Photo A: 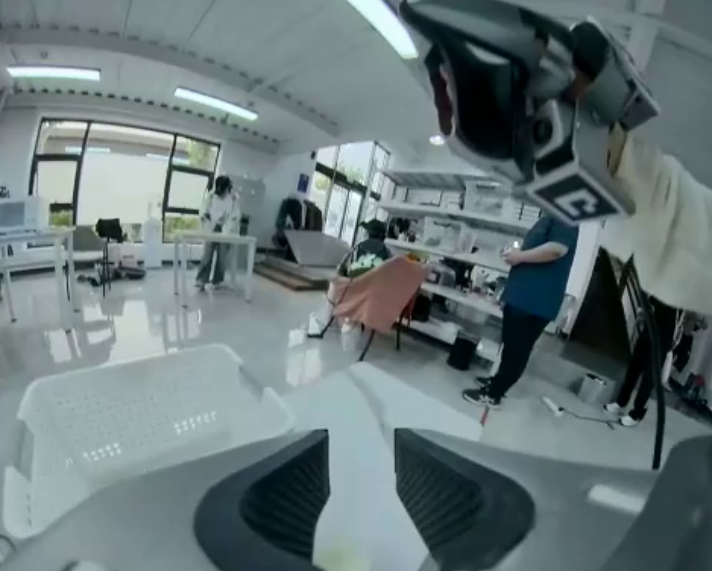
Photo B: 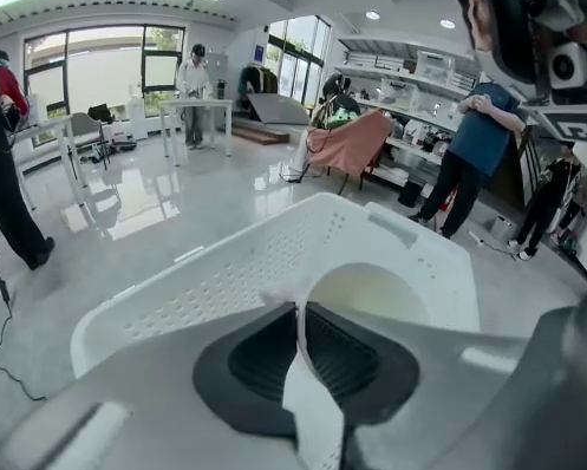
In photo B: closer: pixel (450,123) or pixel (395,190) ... pixel (450,123)
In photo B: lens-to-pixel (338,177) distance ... 7 feet
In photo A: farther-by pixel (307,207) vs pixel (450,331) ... 11 feet
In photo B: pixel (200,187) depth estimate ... 5 feet
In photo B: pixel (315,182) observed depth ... 7 feet
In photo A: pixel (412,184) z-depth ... 10 feet
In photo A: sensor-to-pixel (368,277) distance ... 5 feet
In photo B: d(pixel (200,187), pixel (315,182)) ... 4 feet
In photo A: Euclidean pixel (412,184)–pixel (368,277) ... 6 feet
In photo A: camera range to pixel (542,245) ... 4 feet
